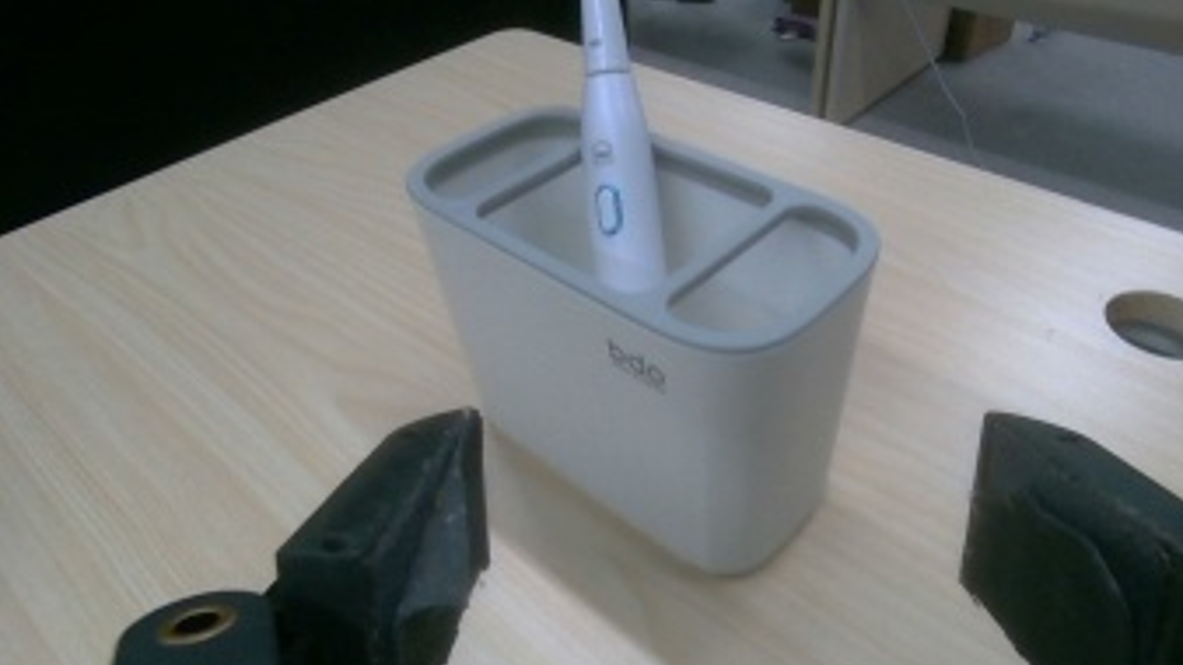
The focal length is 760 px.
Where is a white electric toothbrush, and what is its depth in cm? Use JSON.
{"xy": [614, 145], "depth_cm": 24.3}
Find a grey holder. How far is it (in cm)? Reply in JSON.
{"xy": [652, 362], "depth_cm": 20.1}
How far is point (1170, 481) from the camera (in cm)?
29.1
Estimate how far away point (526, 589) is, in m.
0.269
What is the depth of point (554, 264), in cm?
21.1
